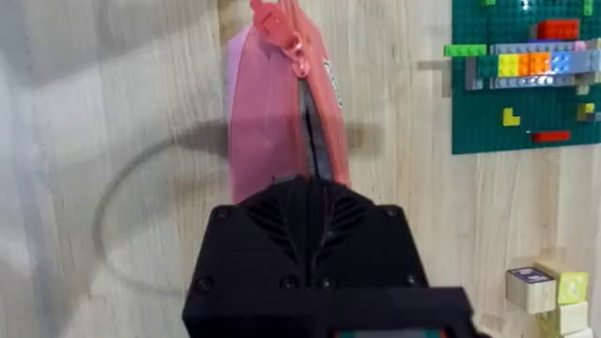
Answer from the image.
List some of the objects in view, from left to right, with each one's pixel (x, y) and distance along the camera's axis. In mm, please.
1. pink zipper pouch: [282, 84]; 192 mm
2. green lego brick: [468, 50]; 251 mm
3. gray lego brick: [472, 83]; 259 mm
4. green lego baseplate: [477, 115]; 316 mm
5. green lego brick: [487, 67]; 253 mm
6. yellow lego brick: [508, 64]; 254 mm
7. yellow lego brick: [509, 119]; 317 mm
8. orange lego brick: [523, 58]; 254 mm
9. wooden block: [530, 288]; 316 mm
10. gray lego brick: [533, 47]; 256 mm
11. orange lego brick: [539, 63]; 255 mm
12. gray lego brick: [542, 81]; 260 mm
13. red lego brick: [548, 29]; 293 mm
14. red lego brick: [560, 135]; 321 mm
15. wooden block: [569, 318]; 327 mm
16. wooden block: [571, 284]; 321 mm

